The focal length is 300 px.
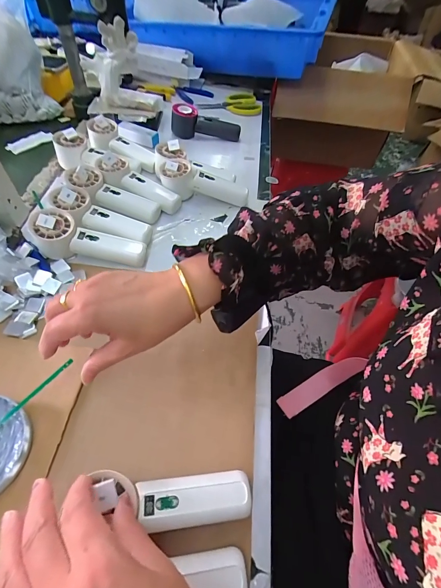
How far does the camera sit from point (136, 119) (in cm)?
68.1

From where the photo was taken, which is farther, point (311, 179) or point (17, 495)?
point (311, 179)

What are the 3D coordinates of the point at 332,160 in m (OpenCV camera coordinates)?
(0.409, -0.489, 1.094)

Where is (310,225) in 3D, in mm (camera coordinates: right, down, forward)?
(95, -72, 314)

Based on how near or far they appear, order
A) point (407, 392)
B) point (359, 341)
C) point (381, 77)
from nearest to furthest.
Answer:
point (407, 392)
point (381, 77)
point (359, 341)

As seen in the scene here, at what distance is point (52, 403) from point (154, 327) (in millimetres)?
163

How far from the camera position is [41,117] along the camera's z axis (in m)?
0.699

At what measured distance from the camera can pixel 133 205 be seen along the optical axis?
1.669 ft

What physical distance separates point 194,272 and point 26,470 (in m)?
0.253

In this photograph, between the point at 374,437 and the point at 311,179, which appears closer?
the point at 374,437

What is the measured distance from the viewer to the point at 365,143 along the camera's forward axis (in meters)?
0.957

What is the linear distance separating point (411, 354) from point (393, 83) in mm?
920

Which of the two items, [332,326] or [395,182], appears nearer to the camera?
[395,182]

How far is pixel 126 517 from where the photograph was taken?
22.1 centimetres

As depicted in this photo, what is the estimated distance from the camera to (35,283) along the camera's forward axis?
16.06 inches

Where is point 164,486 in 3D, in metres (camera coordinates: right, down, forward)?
(-0.050, 0.172, 0.267)

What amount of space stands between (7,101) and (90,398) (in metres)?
0.714

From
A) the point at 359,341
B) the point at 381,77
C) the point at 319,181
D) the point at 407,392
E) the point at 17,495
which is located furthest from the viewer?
the point at 319,181

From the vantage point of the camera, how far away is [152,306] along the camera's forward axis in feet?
0.883

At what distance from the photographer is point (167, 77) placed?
84.6 cm

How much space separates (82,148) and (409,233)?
557 millimetres

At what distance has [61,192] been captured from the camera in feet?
1.485

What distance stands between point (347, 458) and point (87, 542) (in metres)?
0.274
